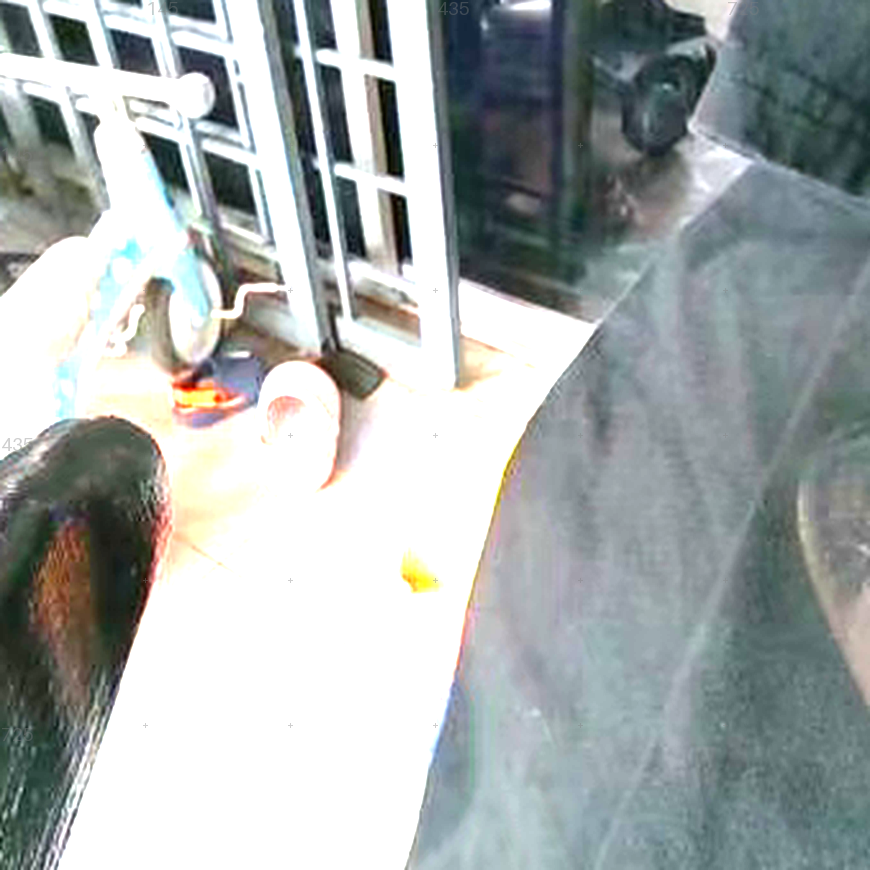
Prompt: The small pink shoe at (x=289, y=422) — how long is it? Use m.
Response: 0.156

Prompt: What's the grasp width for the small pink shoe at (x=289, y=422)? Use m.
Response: 0.097

